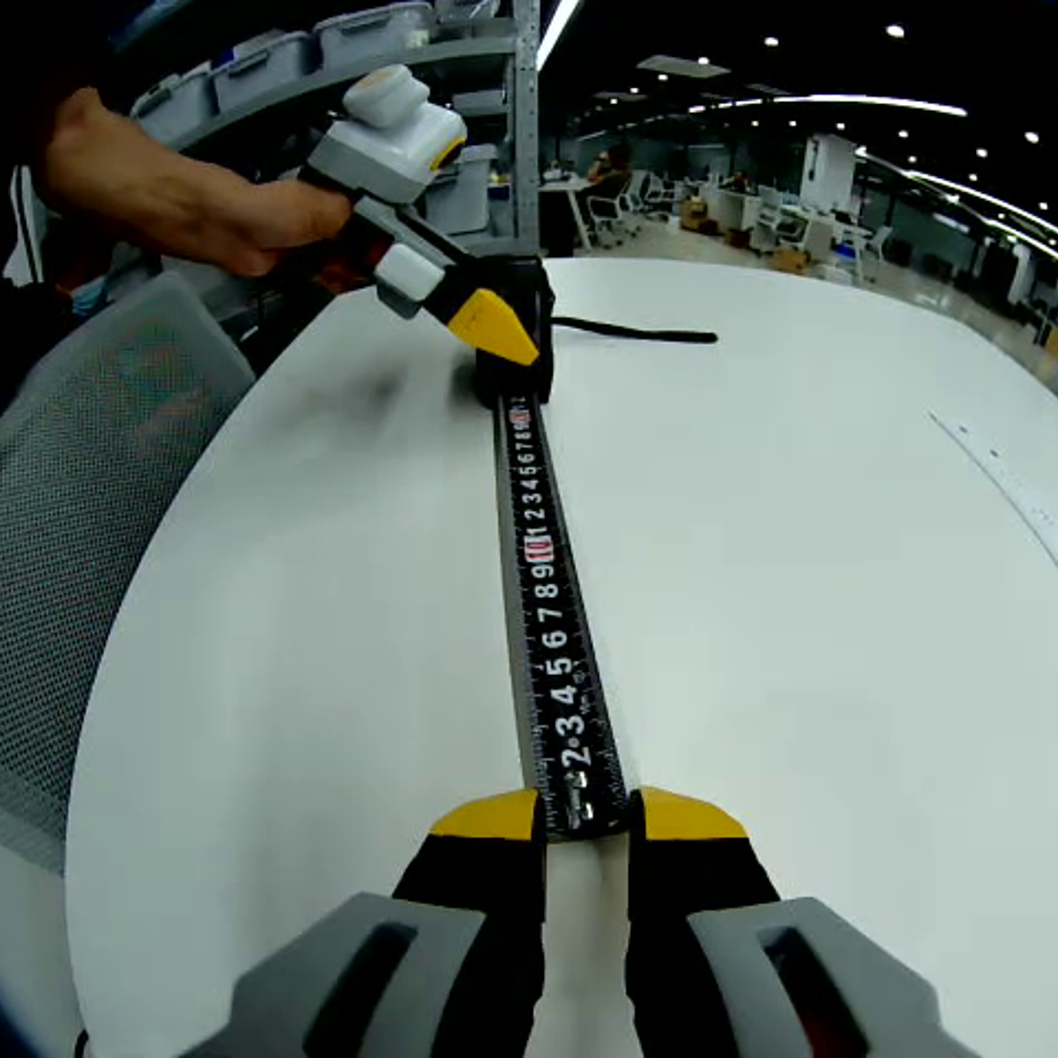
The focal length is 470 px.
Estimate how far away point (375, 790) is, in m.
0.12
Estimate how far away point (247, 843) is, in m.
0.10
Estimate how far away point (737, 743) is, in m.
0.14
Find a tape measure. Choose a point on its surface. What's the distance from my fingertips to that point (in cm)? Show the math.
Where the fingertips would meet: at (606, 775), depth: about 12.5 cm
Tape measure: at (580, 787), depth: about 10.9 cm
Forward = object depth - fingertip depth = 10.9 - 12.5 = -1.6 cm
Right of the fingertips: about -0.7 cm
Down from the fingertips: about -0.4 cm
Straight-line distance = sqrt(forward^2 + right^2 + down^2) = sqrt((-1.6)^2 + (-0.7)^2 + (-0.4)^2) = 1.8 cm
